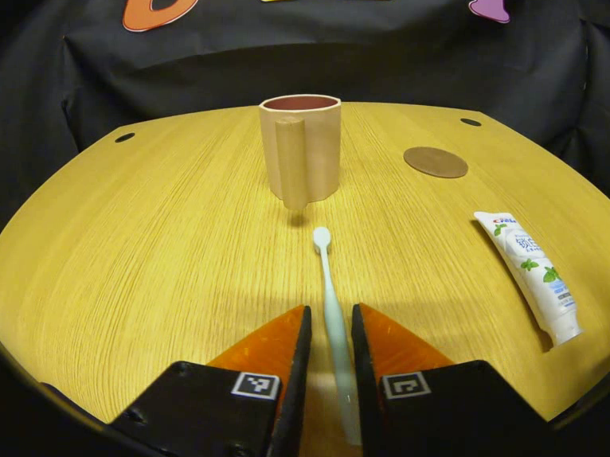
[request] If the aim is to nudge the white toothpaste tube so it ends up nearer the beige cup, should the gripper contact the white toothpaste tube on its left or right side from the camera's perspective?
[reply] right
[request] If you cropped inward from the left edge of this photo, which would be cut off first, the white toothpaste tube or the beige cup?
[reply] the beige cup
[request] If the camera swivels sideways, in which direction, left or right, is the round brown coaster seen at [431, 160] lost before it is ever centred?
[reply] left
